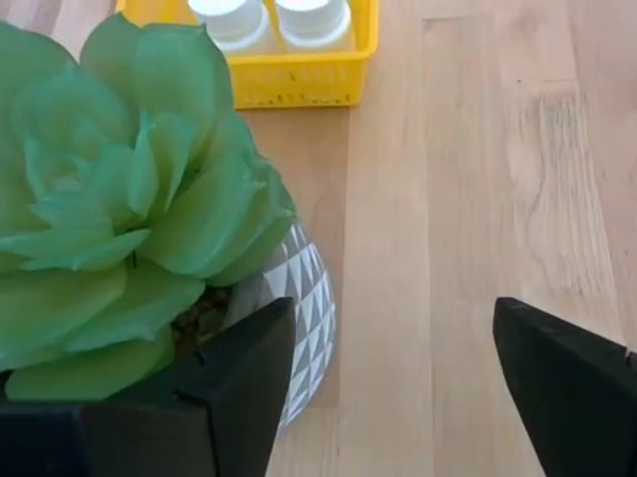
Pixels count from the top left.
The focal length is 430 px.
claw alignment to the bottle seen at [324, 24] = left by 2.4 cm and up by 8.2 cm
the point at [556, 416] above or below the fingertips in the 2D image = below
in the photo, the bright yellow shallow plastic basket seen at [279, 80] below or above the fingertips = above
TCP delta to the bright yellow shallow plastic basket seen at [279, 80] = left by 5.1 cm, up by 5.6 cm and forward by 16.3 cm
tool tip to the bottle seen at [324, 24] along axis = 14.5 cm
